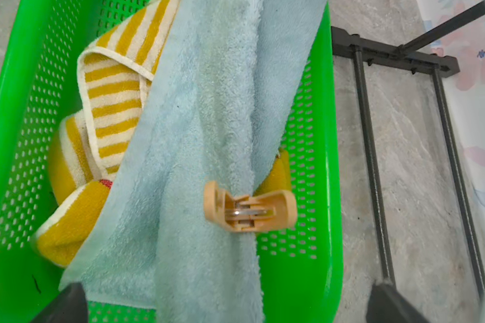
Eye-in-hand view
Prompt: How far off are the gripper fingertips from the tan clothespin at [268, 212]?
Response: Estimated at 4.6 cm.

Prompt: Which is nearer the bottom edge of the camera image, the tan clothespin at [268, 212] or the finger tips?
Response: The finger tips are closer to the bottom edge than the tan clothespin at [268, 212].

